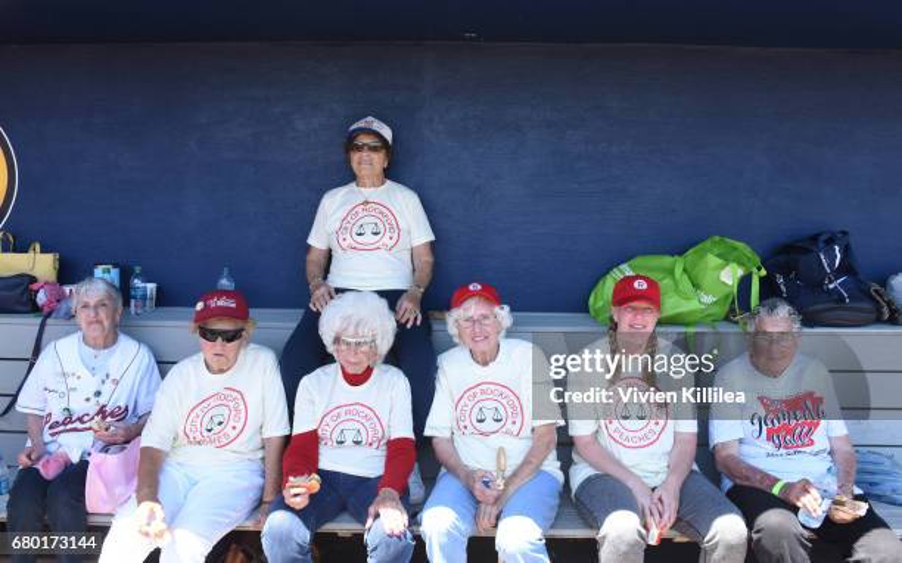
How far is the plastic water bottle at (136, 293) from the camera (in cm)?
402.3
